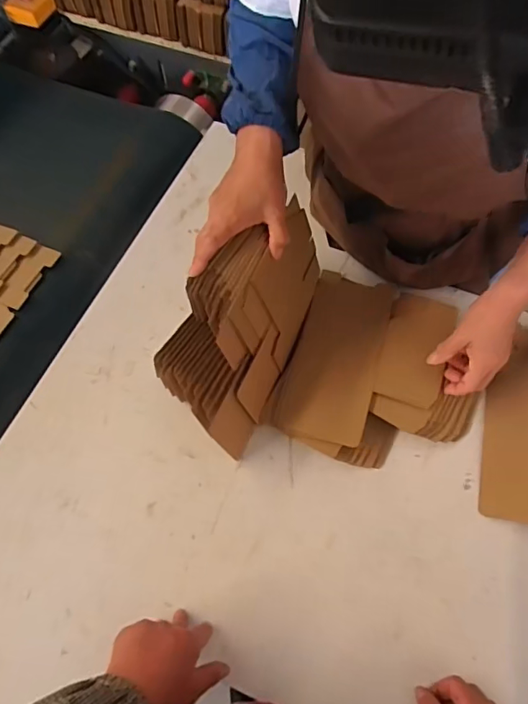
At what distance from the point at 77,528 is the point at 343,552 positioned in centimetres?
33.6

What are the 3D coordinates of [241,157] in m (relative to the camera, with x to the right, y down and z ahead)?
(-0.026, -0.218, 0.546)

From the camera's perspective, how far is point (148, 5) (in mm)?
2304

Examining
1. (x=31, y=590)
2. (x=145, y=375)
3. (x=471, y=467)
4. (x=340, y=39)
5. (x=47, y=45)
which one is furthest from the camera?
(x=47, y=45)

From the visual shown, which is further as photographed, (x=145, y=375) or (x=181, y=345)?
(x=145, y=375)

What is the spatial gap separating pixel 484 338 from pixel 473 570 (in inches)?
11.14

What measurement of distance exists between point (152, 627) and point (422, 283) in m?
0.523

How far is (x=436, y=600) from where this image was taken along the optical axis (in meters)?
0.584

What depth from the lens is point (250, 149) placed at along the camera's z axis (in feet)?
1.765

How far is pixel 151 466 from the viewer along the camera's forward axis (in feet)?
2.125

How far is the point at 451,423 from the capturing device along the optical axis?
653 millimetres

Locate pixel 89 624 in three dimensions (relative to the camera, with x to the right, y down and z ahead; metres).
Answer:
(-0.202, 0.315, 0.559)

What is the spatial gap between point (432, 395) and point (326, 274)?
23.1cm

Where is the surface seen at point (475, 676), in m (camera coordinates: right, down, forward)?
(0.238, 0.366, 0.546)

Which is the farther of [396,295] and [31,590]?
[396,295]

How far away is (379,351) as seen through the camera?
66.1 cm

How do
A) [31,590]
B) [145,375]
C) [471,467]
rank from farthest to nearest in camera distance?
1. [145,375]
2. [471,467]
3. [31,590]

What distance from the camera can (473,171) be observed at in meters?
0.478

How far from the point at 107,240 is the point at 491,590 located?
74.8 cm

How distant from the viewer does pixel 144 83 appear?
3.644 feet

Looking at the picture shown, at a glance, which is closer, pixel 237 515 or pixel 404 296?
pixel 237 515

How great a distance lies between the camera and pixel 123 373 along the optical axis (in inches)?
28.05

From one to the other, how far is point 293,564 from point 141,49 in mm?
1097
